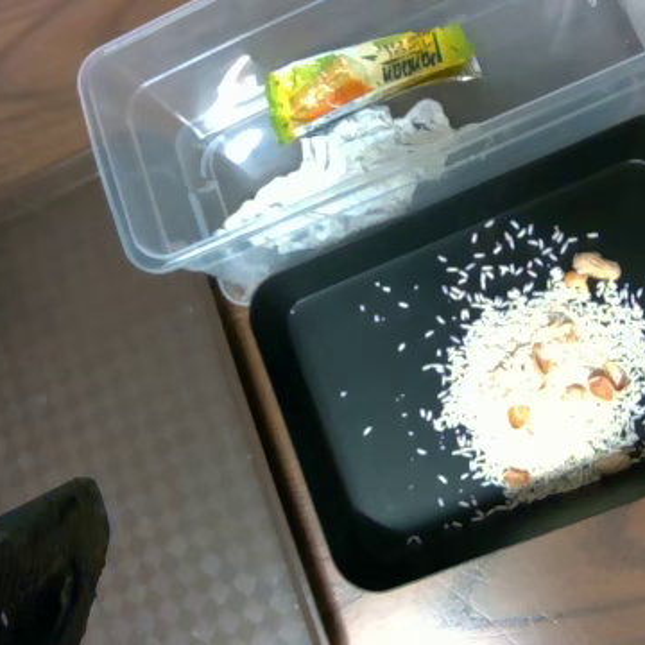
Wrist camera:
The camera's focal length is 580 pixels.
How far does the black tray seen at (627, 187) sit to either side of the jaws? Right 14.6 centimeters.
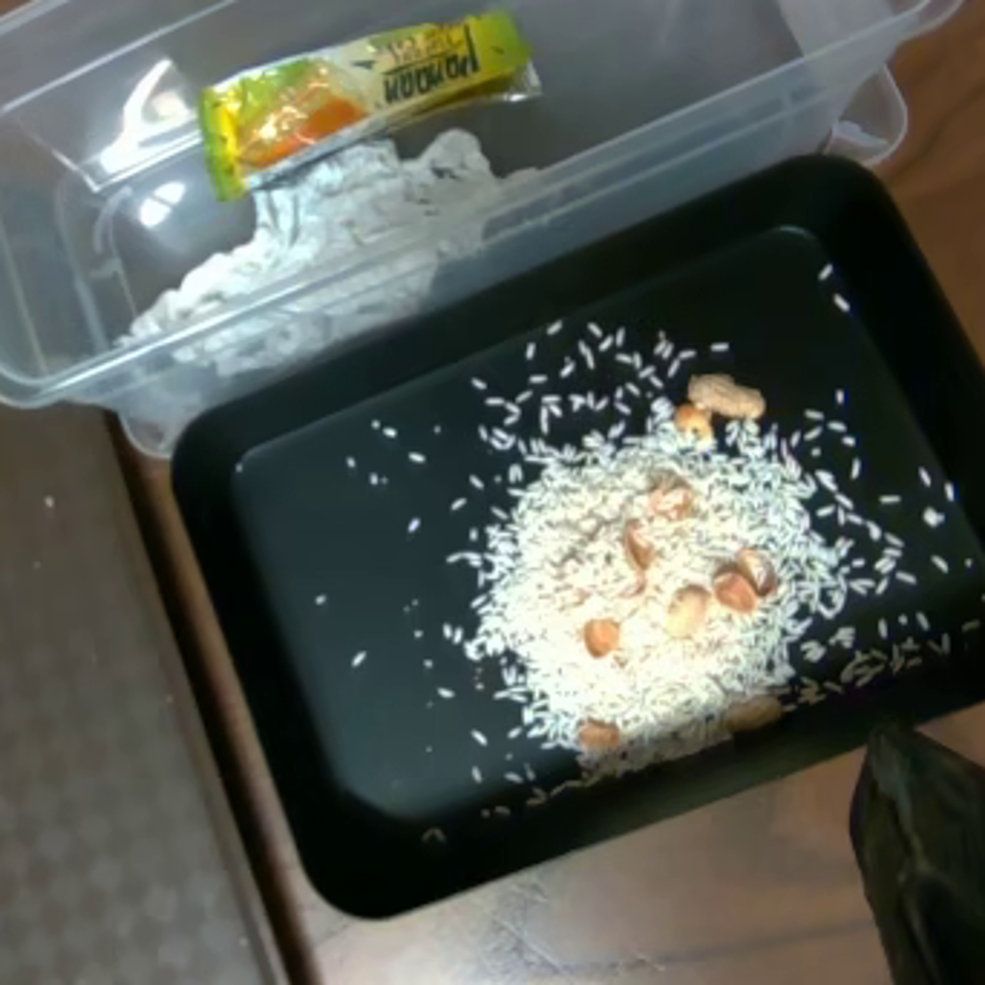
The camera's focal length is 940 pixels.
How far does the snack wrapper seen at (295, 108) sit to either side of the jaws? Left 3.6 centimeters.
